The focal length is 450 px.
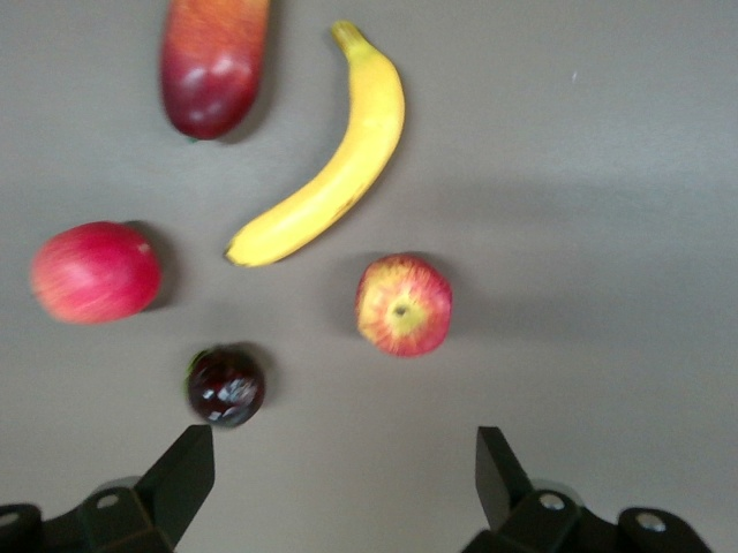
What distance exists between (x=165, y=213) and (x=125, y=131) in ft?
0.219

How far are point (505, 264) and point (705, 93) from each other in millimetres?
185

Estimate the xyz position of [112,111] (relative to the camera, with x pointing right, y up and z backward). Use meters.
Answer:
(-0.196, 0.129, -0.334)

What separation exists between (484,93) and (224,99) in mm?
183

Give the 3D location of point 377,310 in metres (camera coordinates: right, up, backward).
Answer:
(0.003, -0.019, -0.298)

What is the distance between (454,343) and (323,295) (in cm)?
11.4

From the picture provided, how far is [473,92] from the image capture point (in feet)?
1.064

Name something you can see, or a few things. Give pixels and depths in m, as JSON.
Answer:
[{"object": "small dark fruit", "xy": [227, 386], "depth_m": 0.326}]

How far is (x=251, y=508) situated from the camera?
0.403 meters

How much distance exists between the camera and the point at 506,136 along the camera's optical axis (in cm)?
33.0

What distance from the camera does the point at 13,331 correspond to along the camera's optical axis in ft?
1.224

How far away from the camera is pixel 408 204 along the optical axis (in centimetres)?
34.3

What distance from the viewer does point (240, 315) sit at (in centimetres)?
36.5

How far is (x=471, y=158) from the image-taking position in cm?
33.4

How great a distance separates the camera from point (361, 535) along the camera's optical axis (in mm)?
406

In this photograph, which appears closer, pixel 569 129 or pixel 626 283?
pixel 569 129

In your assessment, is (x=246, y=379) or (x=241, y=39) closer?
(x=241, y=39)

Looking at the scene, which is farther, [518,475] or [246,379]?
[246,379]
